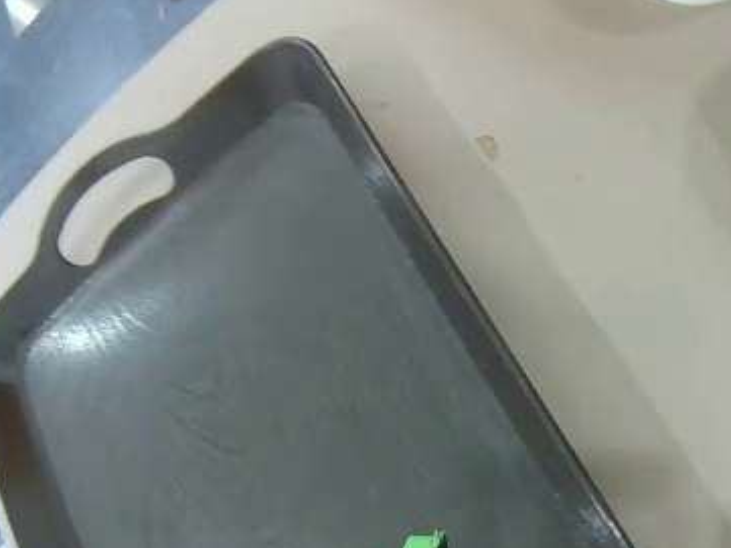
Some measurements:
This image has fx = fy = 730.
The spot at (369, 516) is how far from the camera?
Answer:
Around 11.9 in.
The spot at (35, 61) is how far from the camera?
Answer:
Around 78.1 in.
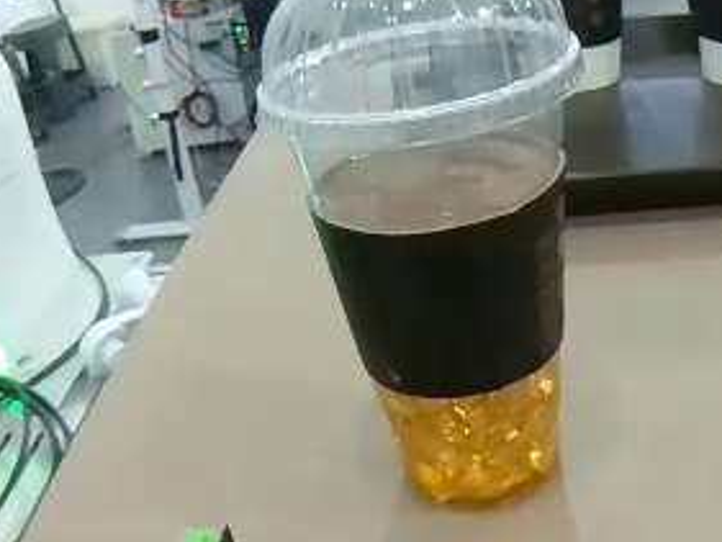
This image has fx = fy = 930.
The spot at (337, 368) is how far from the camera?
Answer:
Around 15.7 in.
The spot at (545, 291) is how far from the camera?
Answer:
Around 10.6 in.
